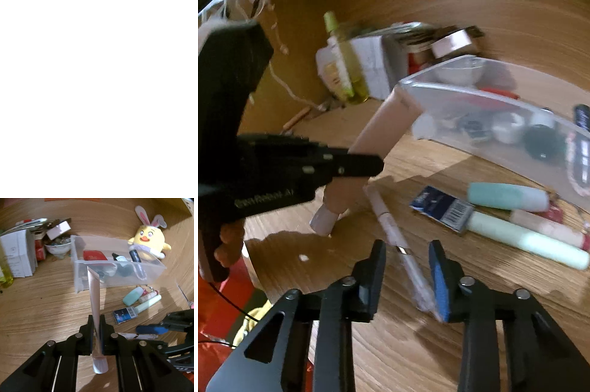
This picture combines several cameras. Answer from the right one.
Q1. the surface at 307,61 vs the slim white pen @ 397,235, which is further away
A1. Of the two, the surface at 307,61 and the slim white pen @ 397,235, the farther is the surface at 307,61.

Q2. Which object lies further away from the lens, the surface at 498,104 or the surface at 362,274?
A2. Checking the surface at 498,104 against the surface at 362,274, the farther from the camera turns out to be the surface at 498,104.

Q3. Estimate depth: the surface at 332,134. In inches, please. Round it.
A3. From where the picture was taken, the surface at 332,134 is about 11 inches away.

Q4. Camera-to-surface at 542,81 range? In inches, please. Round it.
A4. The estimated depth of the surface at 542,81 from the camera is 6 inches.

